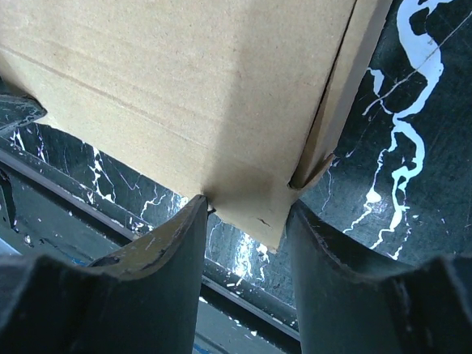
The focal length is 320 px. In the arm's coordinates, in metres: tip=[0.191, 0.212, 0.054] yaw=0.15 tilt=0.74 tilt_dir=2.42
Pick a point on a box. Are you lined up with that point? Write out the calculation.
Box: pixel (212, 76)
Going straight down, the gripper lands at: (247, 204)
Offset right in the image ~ -0.003 m
Offset up in the image ~ 0.059 m
Image right, in the arm's axes = (cos(yaw), sin(yaw)) = (cos(0.15), sin(0.15)) = (0.989, 0.149)
Image up, in the arm's axes = (-sin(yaw), cos(yaw)) = (-0.149, 0.989)
Move = offset right * image right + offset up * image up = -0.003 * (0.989, 0.149) + 0.059 * (-0.149, 0.989) = (-0.012, 0.058) m
Target = tip + move = (0.191, 0.212) + (-0.012, 0.058) = (0.179, 0.270) m
Length of the move = sqrt((-0.012)**2 + 0.058**2) = 0.059 m
Lined up (within 0.02 m)? 0.059 >= 0.02, so no
